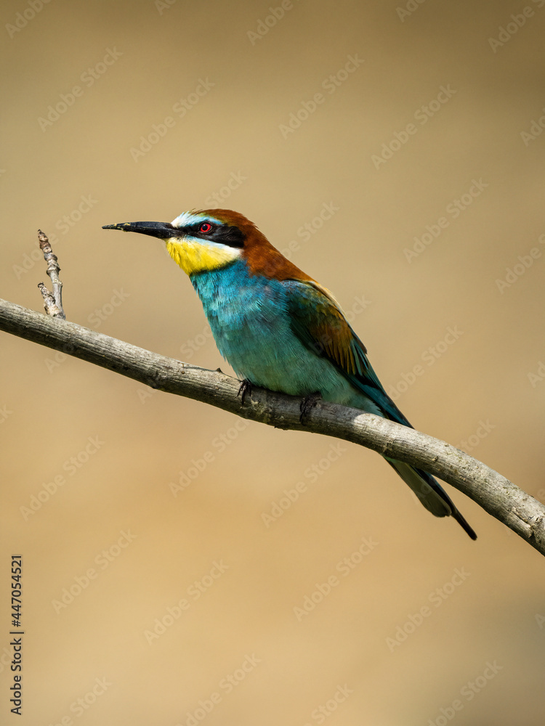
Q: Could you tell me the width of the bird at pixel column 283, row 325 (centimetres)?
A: About 6.5 centimetres, judging by the image.
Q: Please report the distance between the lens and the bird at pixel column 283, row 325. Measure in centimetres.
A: The depth is 53.6 centimetres.
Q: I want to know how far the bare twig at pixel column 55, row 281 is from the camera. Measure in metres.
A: About 0.493 metres.
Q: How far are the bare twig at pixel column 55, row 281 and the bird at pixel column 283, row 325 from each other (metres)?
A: 0.122 metres or so.
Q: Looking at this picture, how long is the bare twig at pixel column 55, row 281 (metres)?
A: 0.043 metres end to end.
